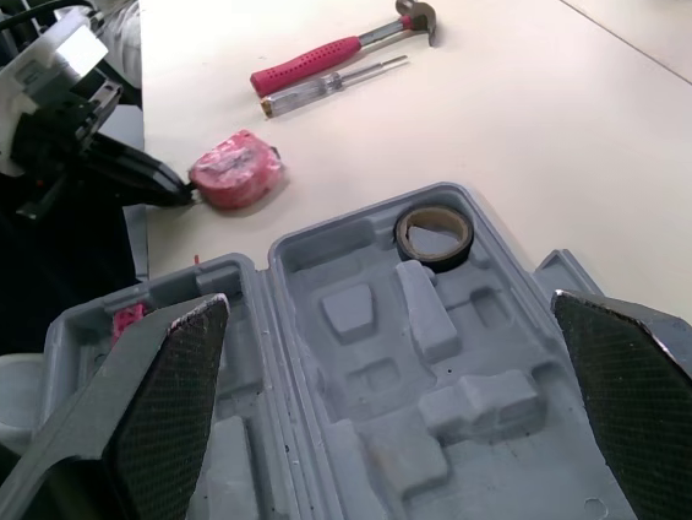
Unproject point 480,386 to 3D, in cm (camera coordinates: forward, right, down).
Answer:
(20.2, 5.7, 5.4)

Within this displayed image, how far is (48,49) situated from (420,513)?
29.7 centimetres

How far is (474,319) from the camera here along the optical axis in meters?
0.23

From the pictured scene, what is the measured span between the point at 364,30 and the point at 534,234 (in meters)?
0.29

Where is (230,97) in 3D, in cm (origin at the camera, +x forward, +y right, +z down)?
(42.6, -10.2, -14.3)

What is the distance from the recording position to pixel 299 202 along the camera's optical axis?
322 millimetres

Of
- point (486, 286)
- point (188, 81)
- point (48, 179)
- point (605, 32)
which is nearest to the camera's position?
point (486, 286)

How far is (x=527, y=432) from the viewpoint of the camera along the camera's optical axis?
194mm

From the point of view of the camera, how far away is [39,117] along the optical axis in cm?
28.6

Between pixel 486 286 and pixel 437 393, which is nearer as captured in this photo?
pixel 437 393

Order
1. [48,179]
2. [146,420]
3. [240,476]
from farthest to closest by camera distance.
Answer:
[48,179], [240,476], [146,420]

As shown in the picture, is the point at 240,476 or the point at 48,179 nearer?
the point at 240,476

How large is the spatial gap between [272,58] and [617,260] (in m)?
0.35

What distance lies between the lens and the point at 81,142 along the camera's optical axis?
306mm

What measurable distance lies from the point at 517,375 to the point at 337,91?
11.27 inches

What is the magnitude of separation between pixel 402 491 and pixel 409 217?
5.70 inches

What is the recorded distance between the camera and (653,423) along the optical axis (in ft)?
0.23

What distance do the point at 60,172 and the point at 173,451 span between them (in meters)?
0.30

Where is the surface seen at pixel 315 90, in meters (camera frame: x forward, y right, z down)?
(0.398, -0.025, -0.140)

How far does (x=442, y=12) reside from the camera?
450 millimetres

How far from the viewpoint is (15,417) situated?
315 millimetres

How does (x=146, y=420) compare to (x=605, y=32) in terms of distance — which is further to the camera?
(x=605, y=32)

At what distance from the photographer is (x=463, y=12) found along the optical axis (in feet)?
1.45
